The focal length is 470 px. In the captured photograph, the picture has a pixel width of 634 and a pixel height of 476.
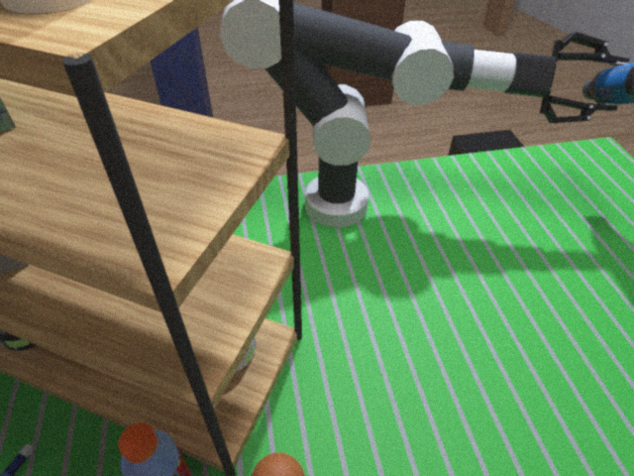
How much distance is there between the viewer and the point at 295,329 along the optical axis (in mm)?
612

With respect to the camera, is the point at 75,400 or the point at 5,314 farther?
the point at 75,400

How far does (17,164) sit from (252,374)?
34.1 cm

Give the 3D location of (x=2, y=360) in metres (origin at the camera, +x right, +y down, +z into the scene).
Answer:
(-0.391, 0.152, 0.585)

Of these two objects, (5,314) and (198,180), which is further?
(5,314)

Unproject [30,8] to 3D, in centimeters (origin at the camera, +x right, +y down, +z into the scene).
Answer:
(-12.3, -9.8, 20.2)

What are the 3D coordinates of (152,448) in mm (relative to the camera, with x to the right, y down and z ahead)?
(-141, 180, 403)

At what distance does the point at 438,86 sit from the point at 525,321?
34.5 cm

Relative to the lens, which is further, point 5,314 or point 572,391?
point 572,391

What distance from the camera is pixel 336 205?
0.763 metres

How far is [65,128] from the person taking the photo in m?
0.409

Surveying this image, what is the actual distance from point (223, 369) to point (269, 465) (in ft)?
0.414

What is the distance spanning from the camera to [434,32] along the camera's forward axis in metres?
0.657

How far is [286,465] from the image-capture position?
1.535 feet

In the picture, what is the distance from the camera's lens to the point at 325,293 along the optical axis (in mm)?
684

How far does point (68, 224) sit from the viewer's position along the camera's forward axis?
0.327m

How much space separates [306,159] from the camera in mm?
2161

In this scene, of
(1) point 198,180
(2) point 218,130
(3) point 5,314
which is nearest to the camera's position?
(1) point 198,180

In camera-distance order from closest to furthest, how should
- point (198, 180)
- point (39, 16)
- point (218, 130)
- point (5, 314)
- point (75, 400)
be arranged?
point (39, 16) → point (198, 180) → point (218, 130) → point (5, 314) → point (75, 400)

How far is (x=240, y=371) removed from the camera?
57.8 cm

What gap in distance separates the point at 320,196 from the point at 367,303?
8.00 inches

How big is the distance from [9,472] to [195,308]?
280 mm
